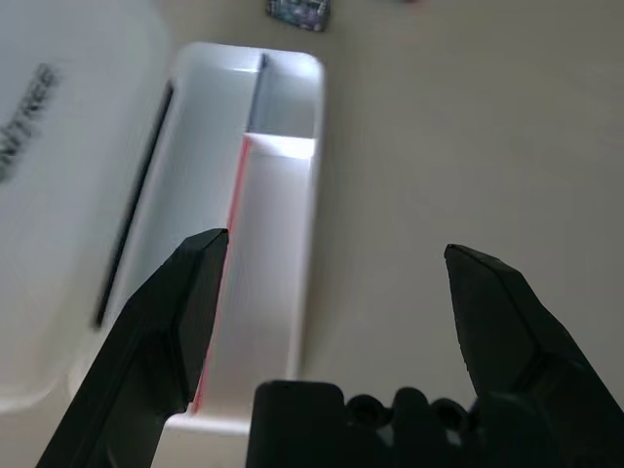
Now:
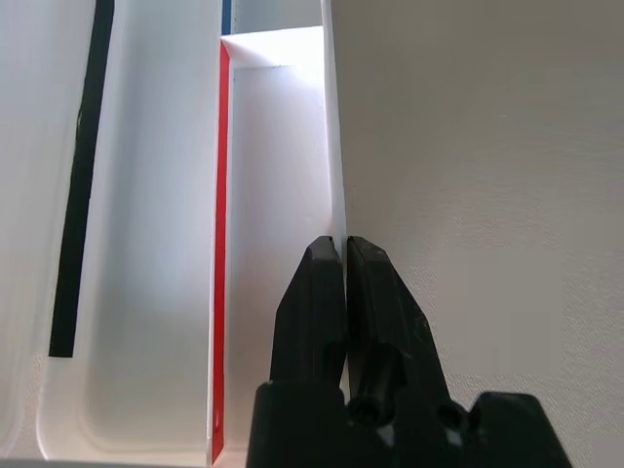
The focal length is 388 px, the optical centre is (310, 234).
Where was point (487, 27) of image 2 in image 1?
[460, 140]
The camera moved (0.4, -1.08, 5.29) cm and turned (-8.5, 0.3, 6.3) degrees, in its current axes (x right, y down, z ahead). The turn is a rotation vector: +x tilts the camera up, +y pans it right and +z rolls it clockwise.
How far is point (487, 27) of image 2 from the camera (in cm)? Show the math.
Same point in image 1: (460, 140)
Lens distortion: small
Without the rotation = (460, 140) rotated by (8.5, -0.3, -6.3) degrees = (450, 60)
Parallax in x = 450 - 487 = -37 px
Pixels from centre = 450 - 310 = 140 px
Depth = (focal length · move right - pixels from centre · move ahead) / parallax = (388 · 0.4 - 140 · 5.29) / (-37) = (155.2 - 740.6) / (-37) = -585.4 / (-37) = 15.8 cm
